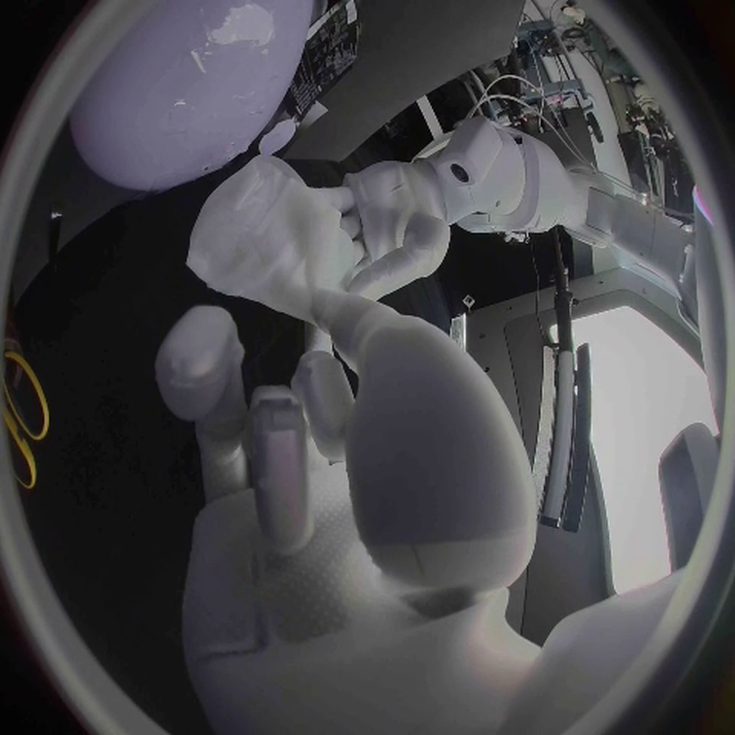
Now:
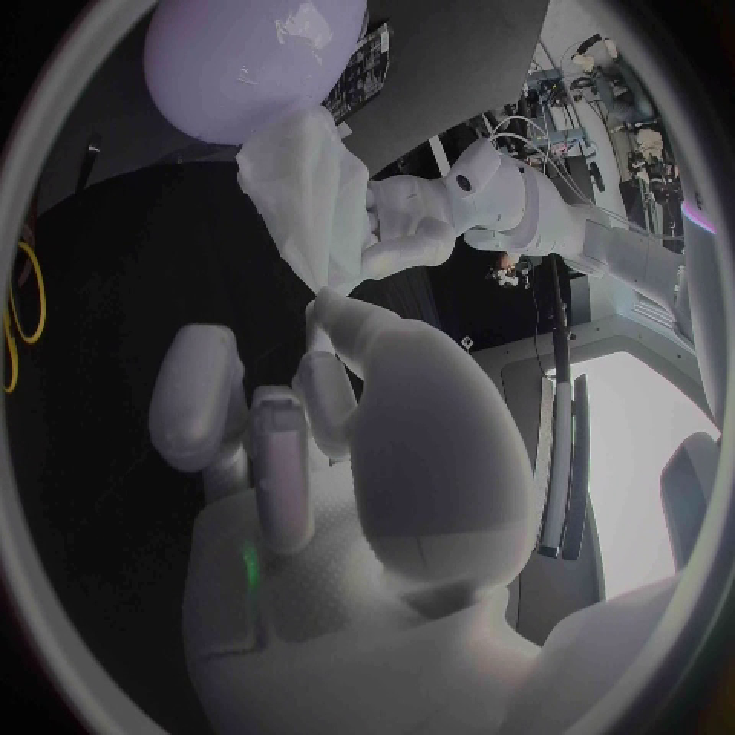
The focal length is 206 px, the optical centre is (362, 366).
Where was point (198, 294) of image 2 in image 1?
[190, 305]
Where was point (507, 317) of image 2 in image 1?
[508, 274]
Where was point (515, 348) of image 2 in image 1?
[517, 305]
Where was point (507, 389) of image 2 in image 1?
[511, 348]
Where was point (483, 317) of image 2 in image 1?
[483, 275]
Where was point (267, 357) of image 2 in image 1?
[266, 352]
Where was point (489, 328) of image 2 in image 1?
[490, 286]
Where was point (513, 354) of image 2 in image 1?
[516, 311]
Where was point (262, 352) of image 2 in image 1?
[261, 349]
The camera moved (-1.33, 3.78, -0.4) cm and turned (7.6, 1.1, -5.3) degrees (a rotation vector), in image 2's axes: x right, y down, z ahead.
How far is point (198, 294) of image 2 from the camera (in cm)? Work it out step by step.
Match in image 1: (190, 305)
Lens distortion: too large to triangulate
Estimated depth: about 40.9 cm
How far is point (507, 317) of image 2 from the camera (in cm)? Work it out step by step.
Match in image 1: (508, 274)
Lens distortion: too large to triangulate
Estimated depth: about 229.6 cm
